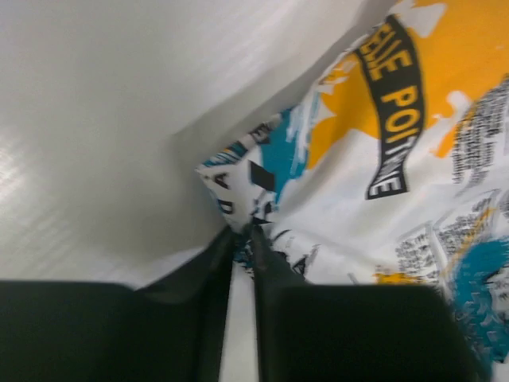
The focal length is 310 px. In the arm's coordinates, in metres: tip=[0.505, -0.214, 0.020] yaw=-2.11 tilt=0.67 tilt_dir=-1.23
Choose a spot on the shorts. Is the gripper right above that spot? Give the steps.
Shorts: pixel (374, 159)
Spot straight below the gripper: (241, 228)
Gap right in the picture ≈ 0.042 m
Gap up in the picture ≈ 0.038 m
Picture right, in the arm's axes = (cos(yaw), sin(yaw)) = (cos(-2.11), sin(-2.11)) = (-0.513, -0.858)
Picture up, in the arm's axes = (-sin(yaw), cos(yaw)) = (0.858, -0.513)
Move = gap right × picture right + gap up × picture up = 0.042 × (-0.513, -0.858) + 0.038 × (0.858, -0.513) = (0.011, -0.056) m
Goal = tip + move = (0.505, -0.214) + (0.011, -0.056) = (0.516, -0.270) m
Distance to move = √(0.011² + (-0.056)²) = 0.057 m
Lined up (within 0.02 m)? 0.057 ≥ 0.02, so no
